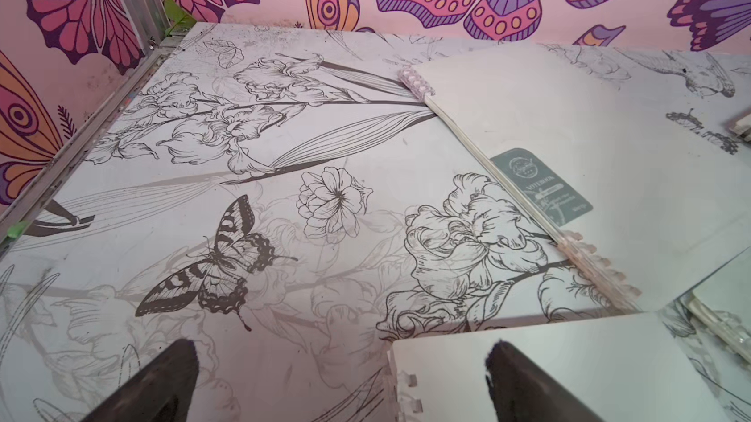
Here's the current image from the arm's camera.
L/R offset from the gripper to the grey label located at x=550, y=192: 6 inches right
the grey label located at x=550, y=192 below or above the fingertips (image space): above
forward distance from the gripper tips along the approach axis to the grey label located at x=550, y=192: 5 inches
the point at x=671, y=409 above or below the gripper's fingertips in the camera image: below
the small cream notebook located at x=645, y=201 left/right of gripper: right
